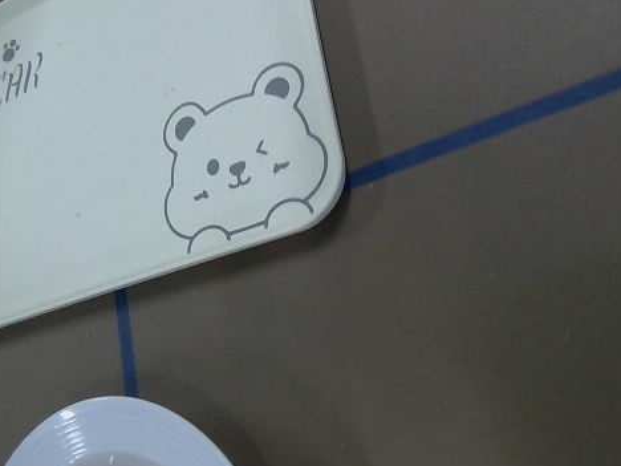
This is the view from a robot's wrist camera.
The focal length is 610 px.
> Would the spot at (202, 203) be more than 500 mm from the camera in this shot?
No
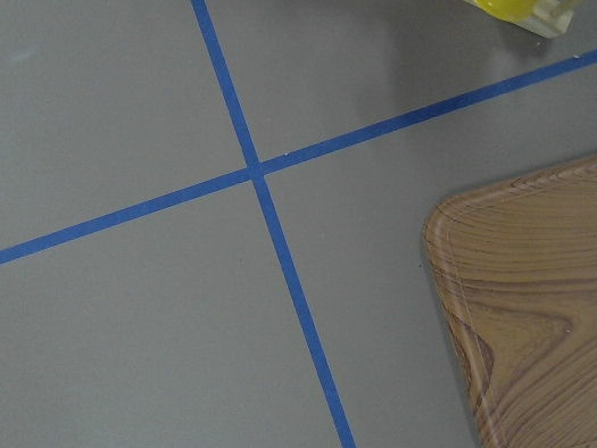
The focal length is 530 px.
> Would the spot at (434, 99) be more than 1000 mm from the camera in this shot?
No
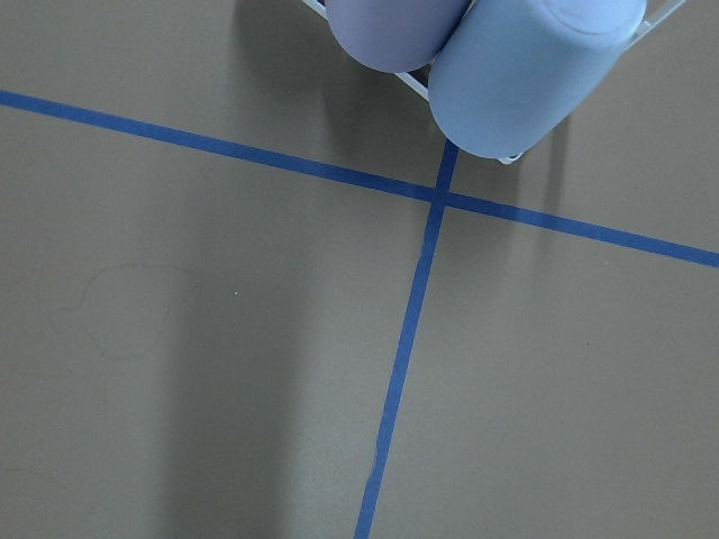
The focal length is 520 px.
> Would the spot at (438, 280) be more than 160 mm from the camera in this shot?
Yes
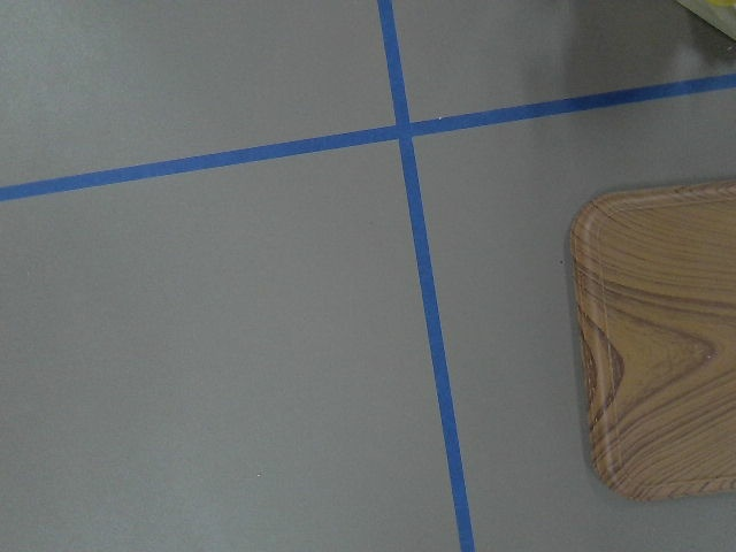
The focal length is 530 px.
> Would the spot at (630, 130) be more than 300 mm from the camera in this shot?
Yes
